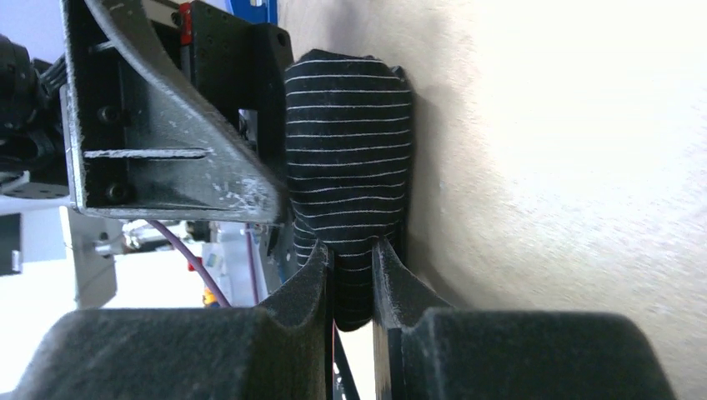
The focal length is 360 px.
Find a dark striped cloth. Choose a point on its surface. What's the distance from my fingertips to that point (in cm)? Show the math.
Where the fingertips would meet: pixel (356, 243), depth ≈ 15.0 cm
Dark striped cloth: pixel (349, 97), depth ≈ 12.8 cm
Forward = object depth - fingertip depth = 12.8 - 15.0 = -2.2 cm
Right of the fingertips ≈ -0.2 cm
Down from the fingertips ≈ -5.4 cm
Distance = sqrt(forward^2 + right^2 + down^2) = sqrt((-2.2)^2 + (-0.2)^2 + (-5.4)^2) = 5.8 cm
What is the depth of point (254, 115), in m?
0.198
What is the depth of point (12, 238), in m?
1.071
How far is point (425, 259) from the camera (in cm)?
14.5
